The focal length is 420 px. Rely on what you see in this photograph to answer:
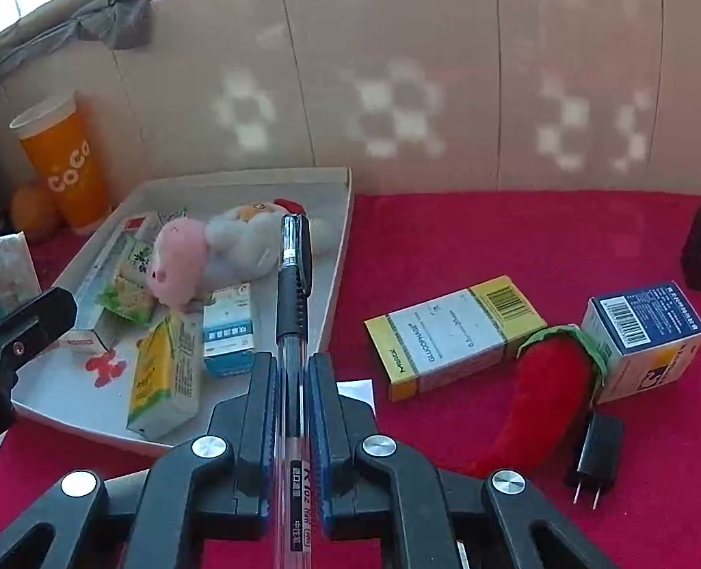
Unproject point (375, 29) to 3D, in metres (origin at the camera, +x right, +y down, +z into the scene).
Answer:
(0.031, -0.234, 0.339)

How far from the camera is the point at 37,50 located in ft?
1.096

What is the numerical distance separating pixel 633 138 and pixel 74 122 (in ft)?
2.064

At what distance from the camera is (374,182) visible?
446mm

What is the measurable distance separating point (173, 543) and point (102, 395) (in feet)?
0.918

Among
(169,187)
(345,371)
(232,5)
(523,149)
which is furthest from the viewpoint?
(169,187)

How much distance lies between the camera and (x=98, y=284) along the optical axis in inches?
12.84

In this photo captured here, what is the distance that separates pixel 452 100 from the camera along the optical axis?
380 mm

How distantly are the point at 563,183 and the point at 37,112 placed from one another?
62.2 centimetres

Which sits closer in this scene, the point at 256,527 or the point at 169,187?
the point at 256,527

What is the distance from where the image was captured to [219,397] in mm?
272

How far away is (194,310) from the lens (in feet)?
1.094

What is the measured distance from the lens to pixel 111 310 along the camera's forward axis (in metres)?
0.298

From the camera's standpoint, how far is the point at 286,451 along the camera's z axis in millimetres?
99

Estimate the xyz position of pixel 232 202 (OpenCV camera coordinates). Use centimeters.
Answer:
(-12.9, -9.2, 44.8)

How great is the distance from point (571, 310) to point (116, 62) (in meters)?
0.503

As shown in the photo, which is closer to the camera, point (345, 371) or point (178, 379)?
point (178, 379)

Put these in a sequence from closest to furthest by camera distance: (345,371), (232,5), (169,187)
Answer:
1. (345,371)
2. (232,5)
3. (169,187)

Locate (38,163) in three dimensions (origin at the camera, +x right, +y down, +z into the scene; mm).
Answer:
(-346, -135, 364)

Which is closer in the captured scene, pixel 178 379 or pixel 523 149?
pixel 178 379

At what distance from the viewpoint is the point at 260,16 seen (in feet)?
1.094

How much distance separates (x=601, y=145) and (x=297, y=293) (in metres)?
0.415

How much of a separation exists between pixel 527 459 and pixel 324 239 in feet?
0.799
